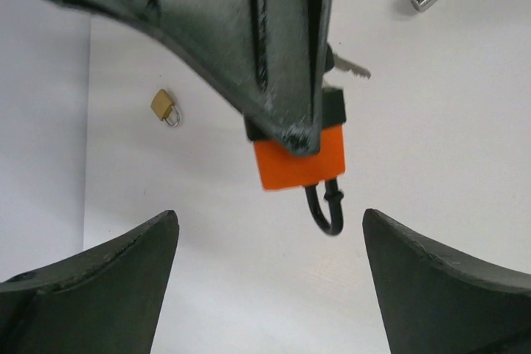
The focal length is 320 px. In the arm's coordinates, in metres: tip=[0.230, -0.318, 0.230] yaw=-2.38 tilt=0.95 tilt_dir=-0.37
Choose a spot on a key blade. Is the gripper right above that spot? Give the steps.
Key blade: pixel (344, 64)
Spot straight below the gripper: (377, 183)
Error right in the image ≈ -0.036 m
Error up in the image ≈ 0.129 m
Image right, in the arm's axes = (cos(yaw), sin(yaw)) = (cos(-2.38), sin(-2.38)) = (-0.724, -0.690)
Image up, in the arm's axes = (-sin(yaw), cos(yaw)) = (0.690, -0.724)
Move = error right * image right + error up * image up = -0.036 * (-0.724, -0.690) + 0.129 * (0.690, -0.724) = (0.115, -0.069) m
Goal = tip + move = (0.230, -0.318) + (0.115, -0.069) = (0.345, -0.387) m
Distance to move = sqrt(0.115^2 + (-0.069)^2) = 0.134 m
Lined up (within 0.02 m)? 0.134 >= 0.02, so no
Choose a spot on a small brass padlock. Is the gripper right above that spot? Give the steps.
Small brass padlock: pixel (164, 107)
Spot straight below the gripper: (377, 183)
Error right in the image ≈ -0.308 m
Error up in the image ≈ 0.103 m
Image right, in the arm's axes = (cos(yaw), sin(yaw)) = (cos(-2.38), sin(-2.38)) = (-0.724, -0.690)
Image up, in the arm's axes = (-sin(yaw), cos(yaw)) = (0.690, -0.724)
Move = error right * image right + error up * image up = -0.308 * (-0.724, -0.690) + 0.103 * (0.690, -0.724) = (0.294, 0.138) m
Goal = tip + move = (0.230, -0.318) + (0.294, 0.138) = (0.524, -0.180) m
Distance to move = sqrt(0.294^2 + 0.138^2) = 0.325 m
Lined up (within 0.02 m)? 0.325 >= 0.02, so no
